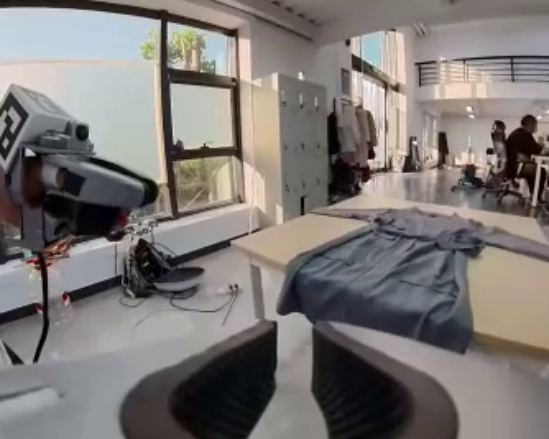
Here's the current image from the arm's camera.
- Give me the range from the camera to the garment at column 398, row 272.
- Maybe 58 centimetres.
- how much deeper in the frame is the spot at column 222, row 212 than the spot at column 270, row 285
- About 75 centimetres.
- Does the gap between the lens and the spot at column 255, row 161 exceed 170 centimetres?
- yes
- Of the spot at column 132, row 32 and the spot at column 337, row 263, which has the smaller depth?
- The spot at column 337, row 263, I think.
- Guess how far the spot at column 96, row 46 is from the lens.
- I'd estimate 171 centimetres.
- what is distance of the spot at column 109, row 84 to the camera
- Its depth is about 190 centimetres.
